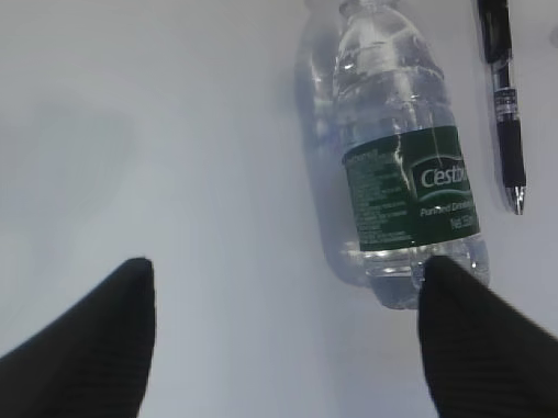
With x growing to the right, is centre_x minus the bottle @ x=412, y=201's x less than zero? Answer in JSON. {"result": "yes"}
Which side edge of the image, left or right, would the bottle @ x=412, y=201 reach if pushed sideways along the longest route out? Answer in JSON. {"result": "left"}
